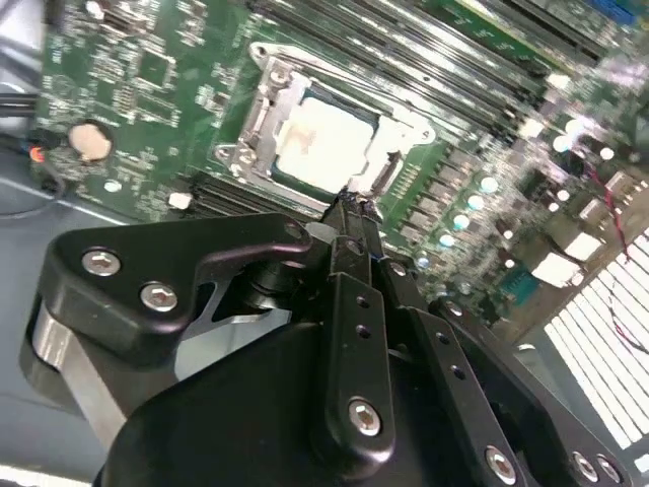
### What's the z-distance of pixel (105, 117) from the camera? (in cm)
20.9 cm

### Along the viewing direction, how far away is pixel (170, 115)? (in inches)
8.2 in

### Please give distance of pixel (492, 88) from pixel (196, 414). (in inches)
7.9 in

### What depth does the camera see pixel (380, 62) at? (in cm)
19.4 cm

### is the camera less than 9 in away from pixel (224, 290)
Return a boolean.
true

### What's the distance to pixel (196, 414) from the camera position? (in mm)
58 mm

